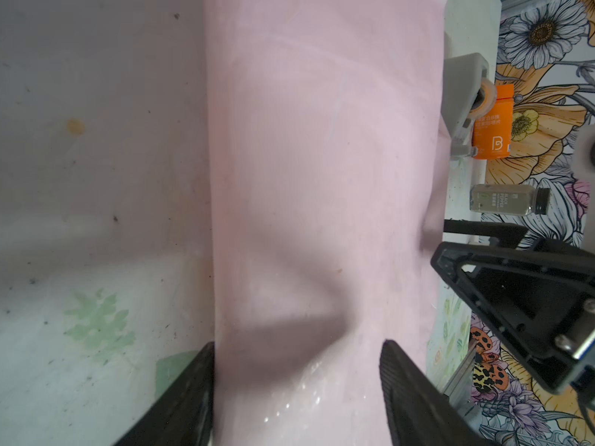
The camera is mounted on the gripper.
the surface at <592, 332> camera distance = 12 centimetres
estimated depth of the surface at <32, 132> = 10 centimetres
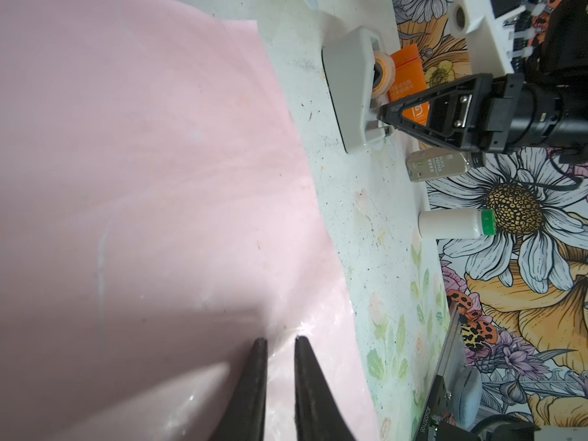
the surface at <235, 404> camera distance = 7 centimetres
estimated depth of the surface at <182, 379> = 8 centimetres
